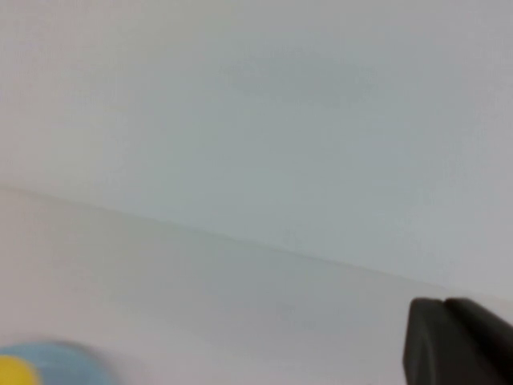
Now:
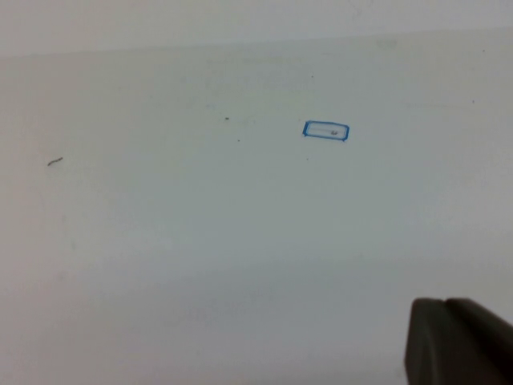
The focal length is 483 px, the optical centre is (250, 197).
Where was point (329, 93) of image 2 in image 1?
out of view
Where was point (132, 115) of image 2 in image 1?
[302, 352]
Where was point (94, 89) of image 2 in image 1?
[276, 303]
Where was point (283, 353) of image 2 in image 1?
out of view
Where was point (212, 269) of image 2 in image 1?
out of view
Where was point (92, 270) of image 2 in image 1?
out of view
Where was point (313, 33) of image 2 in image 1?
[488, 296]
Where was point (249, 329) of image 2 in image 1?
out of view
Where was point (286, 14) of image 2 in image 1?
[468, 274]
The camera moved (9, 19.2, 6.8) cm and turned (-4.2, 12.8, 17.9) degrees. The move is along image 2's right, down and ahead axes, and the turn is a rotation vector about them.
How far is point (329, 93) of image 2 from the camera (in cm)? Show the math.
In image 1: out of view, so can't triangulate
Depth by eye ≈ 46.7 cm
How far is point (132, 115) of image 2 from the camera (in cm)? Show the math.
In image 1: (302, 352)
Lens distortion: small
Without the rotation = (302, 352) rotated by (4.2, -12.8, -17.9) degrees = (234, 307)
Parallax in y = 307 - 115 = 192 px
Pixels from centre = 307 - 197 = 110 px
Depth = (focal length * move down - pixels from centre * move ahead) / parallax = (483 * 19.2 - 110 * 6.8) / 192 = (9273.6 - 748) / 192 = 8525.6 / 192 = 44.4 cm
